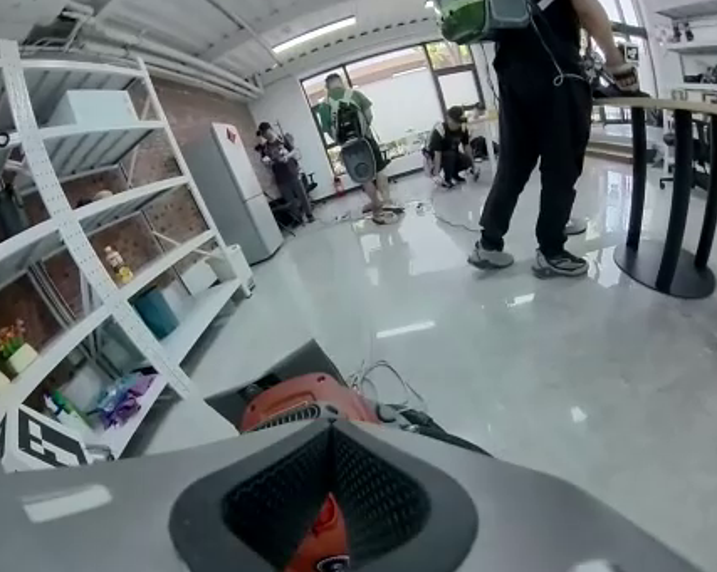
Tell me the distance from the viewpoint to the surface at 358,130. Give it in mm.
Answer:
2216 millimetres
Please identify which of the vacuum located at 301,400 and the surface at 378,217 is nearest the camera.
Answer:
The vacuum located at 301,400
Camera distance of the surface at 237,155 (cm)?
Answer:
227.1 centimetres
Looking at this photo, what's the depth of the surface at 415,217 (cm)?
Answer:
230.1 centimetres
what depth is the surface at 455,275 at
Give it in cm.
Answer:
125.0 centimetres
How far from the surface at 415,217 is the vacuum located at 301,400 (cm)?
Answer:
222.2 centimetres
